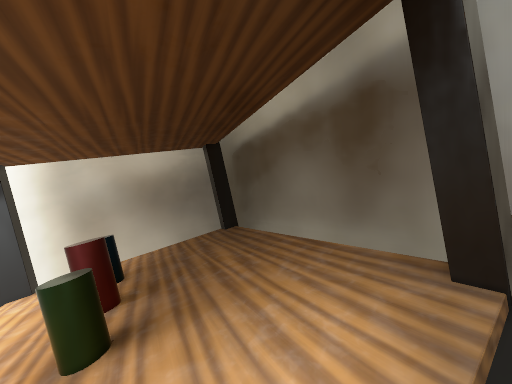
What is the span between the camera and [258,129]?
1.110 m

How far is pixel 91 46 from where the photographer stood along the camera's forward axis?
0.367 m

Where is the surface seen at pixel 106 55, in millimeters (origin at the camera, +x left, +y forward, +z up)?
(297, 395, 271)

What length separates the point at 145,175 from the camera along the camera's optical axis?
4.562 ft

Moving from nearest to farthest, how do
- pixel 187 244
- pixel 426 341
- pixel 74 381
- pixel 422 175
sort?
pixel 426 341, pixel 74 381, pixel 422 175, pixel 187 244

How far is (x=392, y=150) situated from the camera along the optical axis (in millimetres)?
584

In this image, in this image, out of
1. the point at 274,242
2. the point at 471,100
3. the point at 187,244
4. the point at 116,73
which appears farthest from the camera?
the point at 187,244

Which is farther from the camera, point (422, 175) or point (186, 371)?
point (422, 175)

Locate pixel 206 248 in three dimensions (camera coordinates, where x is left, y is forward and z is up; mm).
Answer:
(240, 962, -273)

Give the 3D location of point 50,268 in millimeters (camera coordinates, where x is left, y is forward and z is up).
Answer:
(1152, 1114, -429)

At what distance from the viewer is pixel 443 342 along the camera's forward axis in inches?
10.33

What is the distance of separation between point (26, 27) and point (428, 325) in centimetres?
75.7

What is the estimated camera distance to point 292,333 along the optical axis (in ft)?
1.091

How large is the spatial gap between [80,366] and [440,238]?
2.782 ft

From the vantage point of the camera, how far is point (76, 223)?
118.5 centimetres

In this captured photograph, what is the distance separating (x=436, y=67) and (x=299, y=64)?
1.150 ft

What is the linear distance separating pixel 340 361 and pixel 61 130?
0.964 metres

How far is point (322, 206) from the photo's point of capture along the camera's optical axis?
2.775 feet

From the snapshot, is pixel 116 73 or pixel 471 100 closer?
pixel 471 100

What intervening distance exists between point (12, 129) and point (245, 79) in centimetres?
70.9

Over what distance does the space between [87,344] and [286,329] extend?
364 mm

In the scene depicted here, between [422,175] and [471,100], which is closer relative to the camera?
[471,100]

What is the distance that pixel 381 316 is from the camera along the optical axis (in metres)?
0.327
